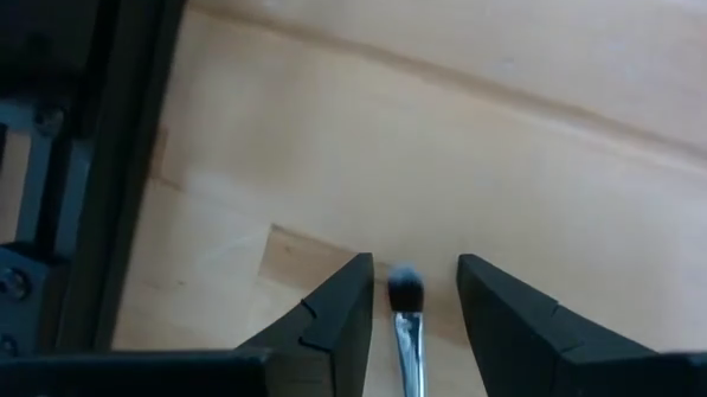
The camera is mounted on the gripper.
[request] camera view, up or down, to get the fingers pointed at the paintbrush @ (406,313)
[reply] Down
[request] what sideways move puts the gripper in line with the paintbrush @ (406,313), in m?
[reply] Left by 0.003 m
